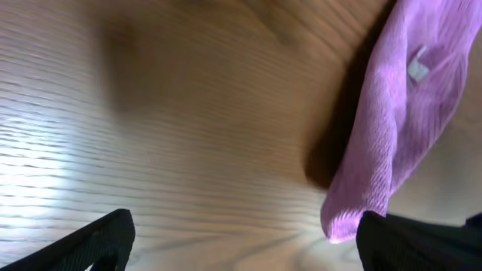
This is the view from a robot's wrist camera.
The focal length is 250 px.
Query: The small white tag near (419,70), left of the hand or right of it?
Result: right
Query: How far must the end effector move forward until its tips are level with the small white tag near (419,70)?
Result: 21.4 centimeters
